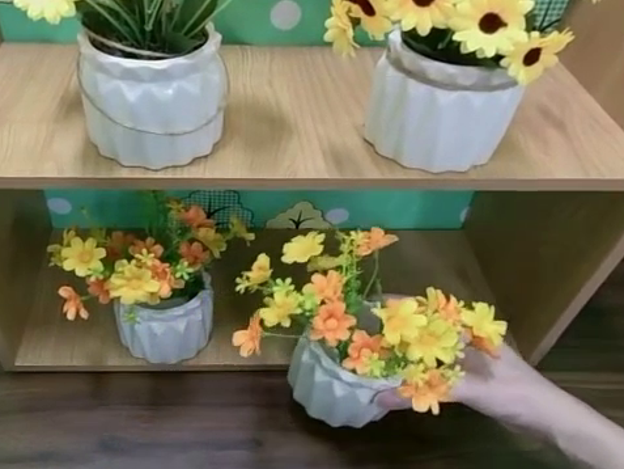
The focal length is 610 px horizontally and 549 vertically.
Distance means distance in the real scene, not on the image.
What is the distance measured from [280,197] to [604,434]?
39.0cm

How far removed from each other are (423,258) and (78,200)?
15.80 inches

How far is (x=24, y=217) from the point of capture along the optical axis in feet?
1.867

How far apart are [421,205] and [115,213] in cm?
34.8

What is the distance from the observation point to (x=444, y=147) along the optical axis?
15.50 inches

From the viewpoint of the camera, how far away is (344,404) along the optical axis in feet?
1.525

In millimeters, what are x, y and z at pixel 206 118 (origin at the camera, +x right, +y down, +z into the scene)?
(-66, -80, 376)

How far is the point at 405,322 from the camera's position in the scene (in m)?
0.385

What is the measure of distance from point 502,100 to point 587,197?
17.2cm

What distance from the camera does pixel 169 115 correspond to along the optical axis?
0.355 meters

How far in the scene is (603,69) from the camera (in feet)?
1.658

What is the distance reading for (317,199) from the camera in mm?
697

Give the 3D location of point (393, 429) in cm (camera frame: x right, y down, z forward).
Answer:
(6.8, 18.5, 54.0)

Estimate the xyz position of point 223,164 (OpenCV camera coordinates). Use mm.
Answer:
(-59, -51, 397)

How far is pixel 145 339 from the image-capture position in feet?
1.713

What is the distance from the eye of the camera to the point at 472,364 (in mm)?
455
